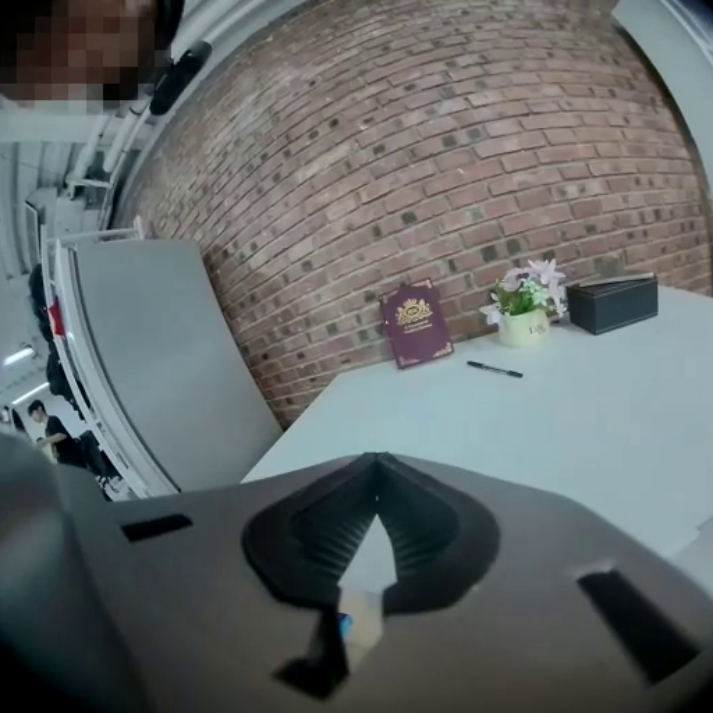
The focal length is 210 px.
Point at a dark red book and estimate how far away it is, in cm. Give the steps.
Position in the image: (415, 322)
Opposite edges: (404, 284), (426, 361)
Size in pixels = sqrt((426 - 404)^2 + (361 - 284)^2) = 80 px
Real size: about 22.5 cm
Distance from the camera = focal length * real size / size in pixels = 210 * 22.5 / 80 = 59.1 cm
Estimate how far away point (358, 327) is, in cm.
70.0
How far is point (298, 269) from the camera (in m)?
0.68
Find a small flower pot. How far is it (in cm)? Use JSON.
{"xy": [522, 314], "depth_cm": 41.7}
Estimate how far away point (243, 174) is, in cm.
58.8
